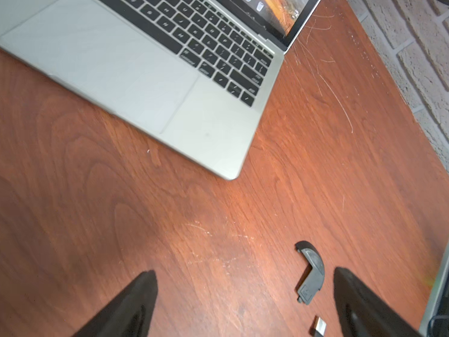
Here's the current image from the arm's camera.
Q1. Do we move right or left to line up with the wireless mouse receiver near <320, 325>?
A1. right

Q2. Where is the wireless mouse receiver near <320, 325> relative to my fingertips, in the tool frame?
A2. right by 81 mm, down by 164 mm, forward by 59 mm

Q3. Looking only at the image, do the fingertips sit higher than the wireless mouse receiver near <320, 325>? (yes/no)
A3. yes

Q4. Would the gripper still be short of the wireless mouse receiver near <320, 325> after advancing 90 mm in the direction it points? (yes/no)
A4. no

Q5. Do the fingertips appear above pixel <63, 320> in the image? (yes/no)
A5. yes

